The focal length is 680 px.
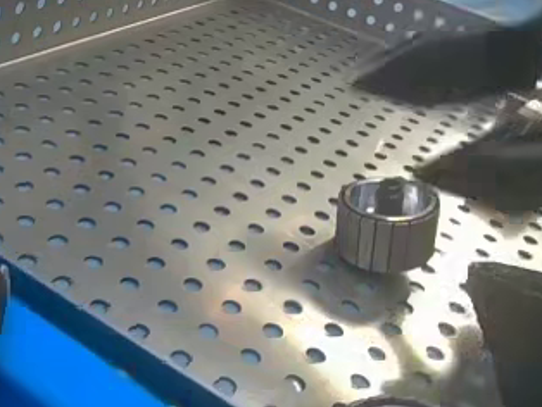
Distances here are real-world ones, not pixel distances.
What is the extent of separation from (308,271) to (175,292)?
53mm

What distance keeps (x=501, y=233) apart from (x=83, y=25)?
239mm

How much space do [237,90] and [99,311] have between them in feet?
0.638

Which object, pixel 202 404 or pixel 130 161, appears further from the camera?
pixel 130 161

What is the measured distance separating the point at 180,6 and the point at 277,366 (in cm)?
31.9

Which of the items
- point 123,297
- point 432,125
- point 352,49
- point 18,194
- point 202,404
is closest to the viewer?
point 202,404

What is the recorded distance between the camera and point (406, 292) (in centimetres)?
25.1

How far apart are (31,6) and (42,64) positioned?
29mm

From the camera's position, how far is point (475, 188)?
214 millimetres

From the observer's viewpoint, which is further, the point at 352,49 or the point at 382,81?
the point at 352,49

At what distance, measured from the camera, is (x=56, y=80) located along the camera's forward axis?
32.3 cm

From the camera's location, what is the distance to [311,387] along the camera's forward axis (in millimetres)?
198

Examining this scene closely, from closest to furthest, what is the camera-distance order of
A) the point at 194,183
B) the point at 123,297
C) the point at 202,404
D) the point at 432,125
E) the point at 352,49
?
the point at 202,404 < the point at 123,297 < the point at 194,183 < the point at 432,125 < the point at 352,49

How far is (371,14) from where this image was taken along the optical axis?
50.4 cm

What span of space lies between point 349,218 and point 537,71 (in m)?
0.090

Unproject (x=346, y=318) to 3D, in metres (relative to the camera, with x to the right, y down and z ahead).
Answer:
(0.024, 0.038, 0.229)

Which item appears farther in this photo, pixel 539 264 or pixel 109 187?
pixel 539 264

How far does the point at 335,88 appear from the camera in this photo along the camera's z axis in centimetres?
41.0

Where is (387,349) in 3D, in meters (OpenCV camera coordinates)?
(0.036, 0.047, 0.222)

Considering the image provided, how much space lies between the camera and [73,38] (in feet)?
1.199

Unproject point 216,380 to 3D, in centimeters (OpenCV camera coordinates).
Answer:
(-1.5, 5.0, 19.0)

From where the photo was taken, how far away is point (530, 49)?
0.861ft

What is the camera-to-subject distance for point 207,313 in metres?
0.212
